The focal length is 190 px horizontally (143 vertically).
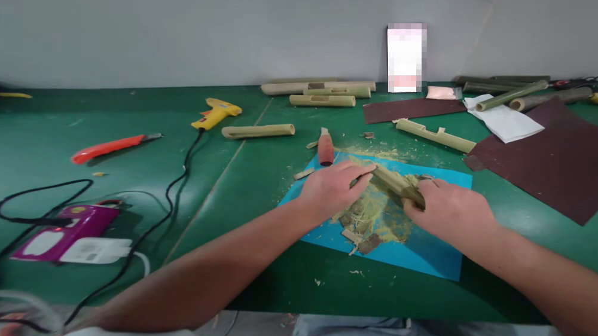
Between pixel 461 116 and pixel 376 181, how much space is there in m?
0.277

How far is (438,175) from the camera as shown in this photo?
0.265 metres

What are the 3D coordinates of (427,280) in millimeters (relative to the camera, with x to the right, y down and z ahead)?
(149, 192, 196)

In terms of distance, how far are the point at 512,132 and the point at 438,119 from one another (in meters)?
0.151

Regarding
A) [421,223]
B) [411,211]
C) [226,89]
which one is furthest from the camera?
[226,89]

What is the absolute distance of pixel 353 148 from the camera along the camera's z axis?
1.226 feet

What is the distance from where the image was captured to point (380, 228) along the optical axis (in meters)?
0.261

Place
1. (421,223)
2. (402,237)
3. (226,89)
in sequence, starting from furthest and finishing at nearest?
1. (226,89)
2. (402,237)
3. (421,223)

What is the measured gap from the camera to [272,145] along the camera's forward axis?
0.465 metres

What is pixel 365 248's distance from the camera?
0.254 meters

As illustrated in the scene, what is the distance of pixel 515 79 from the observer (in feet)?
0.984

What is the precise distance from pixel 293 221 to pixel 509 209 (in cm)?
31.7

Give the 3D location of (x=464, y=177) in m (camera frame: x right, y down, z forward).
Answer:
(0.261, 0.021, 0.243)

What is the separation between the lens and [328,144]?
1.243 feet

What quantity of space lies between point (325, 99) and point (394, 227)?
400mm

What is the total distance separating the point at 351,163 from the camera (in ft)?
0.913

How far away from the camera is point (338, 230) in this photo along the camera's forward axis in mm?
288

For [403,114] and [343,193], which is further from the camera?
[403,114]

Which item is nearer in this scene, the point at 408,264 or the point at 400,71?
the point at 408,264

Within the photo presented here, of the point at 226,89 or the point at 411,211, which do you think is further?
the point at 226,89

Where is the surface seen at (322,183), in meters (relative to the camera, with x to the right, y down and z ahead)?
(0.028, 0.027, 0.256)

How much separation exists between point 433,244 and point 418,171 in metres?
0.155

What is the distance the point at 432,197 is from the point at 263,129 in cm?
38.1
